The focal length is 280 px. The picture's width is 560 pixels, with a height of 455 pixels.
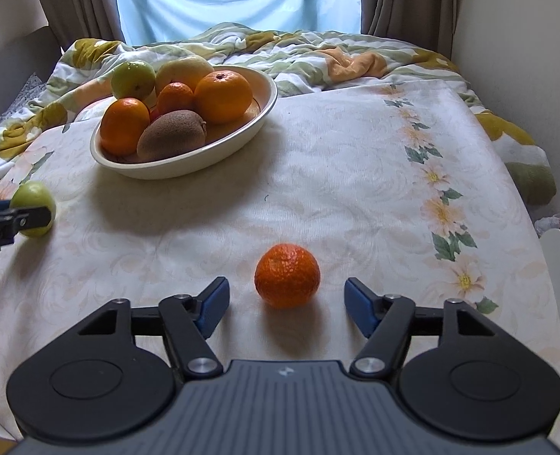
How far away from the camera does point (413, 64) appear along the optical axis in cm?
74.2

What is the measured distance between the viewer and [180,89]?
225 mm

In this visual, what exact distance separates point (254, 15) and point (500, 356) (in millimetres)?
1552

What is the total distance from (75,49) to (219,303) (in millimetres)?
1288

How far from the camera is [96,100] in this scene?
0.73 m

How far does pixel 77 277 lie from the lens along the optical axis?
0.577ft

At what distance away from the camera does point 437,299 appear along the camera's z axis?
0.493 feet

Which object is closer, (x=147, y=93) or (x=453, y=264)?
(x=453, y=264)

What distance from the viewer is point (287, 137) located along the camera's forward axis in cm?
25.2

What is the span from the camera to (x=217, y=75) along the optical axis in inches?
9.27

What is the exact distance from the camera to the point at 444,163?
0.715 ft

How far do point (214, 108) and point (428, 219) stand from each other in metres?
0.20

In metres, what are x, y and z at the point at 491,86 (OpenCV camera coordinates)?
(0.744, -0.485, 0.703)

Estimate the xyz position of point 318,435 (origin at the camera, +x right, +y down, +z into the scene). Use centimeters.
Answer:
(0.7, 3.6, 3.9)

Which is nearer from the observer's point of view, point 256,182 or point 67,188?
point 256,182

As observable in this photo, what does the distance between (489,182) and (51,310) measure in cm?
36.8

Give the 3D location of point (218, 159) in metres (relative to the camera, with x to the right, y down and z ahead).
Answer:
(-0.049, -0.054, 0.219)

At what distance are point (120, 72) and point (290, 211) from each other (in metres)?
0.24

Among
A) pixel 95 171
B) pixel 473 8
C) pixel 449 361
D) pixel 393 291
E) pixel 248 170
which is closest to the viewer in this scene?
pixel 449 361

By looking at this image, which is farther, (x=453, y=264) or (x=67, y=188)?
(x=67, y=188)

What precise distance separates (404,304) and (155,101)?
313mm

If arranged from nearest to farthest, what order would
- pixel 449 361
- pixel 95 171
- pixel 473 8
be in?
pixel 449 361 → pixel 95 171 → pixel 473 8

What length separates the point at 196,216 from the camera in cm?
20.2
